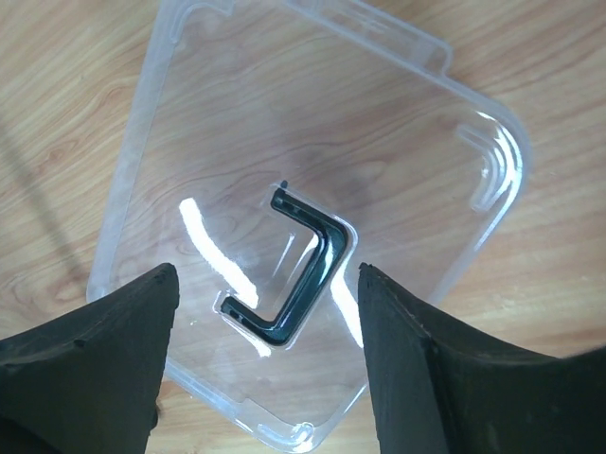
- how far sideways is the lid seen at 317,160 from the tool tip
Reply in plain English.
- Should be 2.4 centimetres right.
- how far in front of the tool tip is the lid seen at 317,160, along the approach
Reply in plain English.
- 6.7 centimetres forward.
